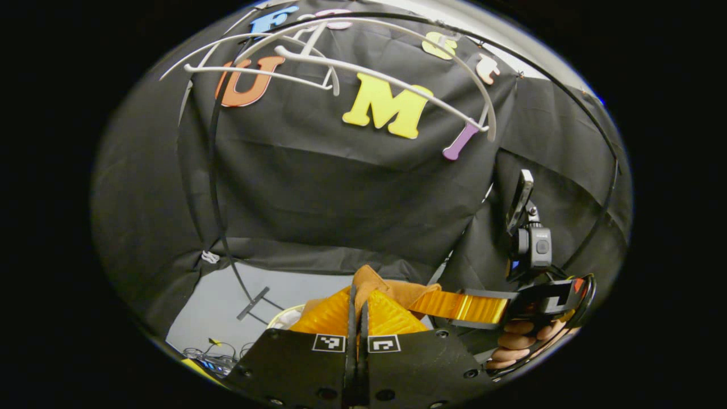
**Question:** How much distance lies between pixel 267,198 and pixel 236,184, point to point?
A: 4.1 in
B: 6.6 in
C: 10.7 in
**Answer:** B

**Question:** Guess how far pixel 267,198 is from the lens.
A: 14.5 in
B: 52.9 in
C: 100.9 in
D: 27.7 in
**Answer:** D

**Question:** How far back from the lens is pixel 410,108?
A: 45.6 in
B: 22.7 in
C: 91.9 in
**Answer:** B

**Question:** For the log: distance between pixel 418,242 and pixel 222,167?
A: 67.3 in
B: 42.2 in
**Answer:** B

